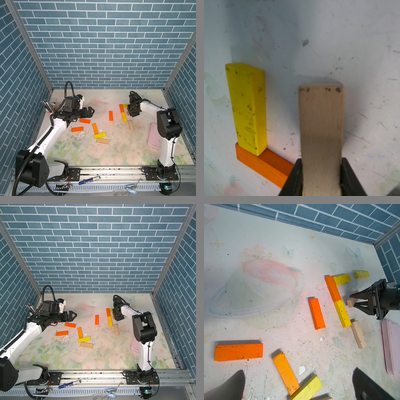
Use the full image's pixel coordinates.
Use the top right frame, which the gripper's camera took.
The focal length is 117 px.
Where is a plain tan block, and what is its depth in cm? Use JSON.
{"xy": [321, 128], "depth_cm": 7.8}
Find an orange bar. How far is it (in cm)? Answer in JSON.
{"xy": [266, 164], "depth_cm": 13.0}
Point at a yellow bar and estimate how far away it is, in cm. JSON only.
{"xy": [248, 107], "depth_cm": 10.8}
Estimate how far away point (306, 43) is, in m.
0.084
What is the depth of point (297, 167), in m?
0.082
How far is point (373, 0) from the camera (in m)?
0.063
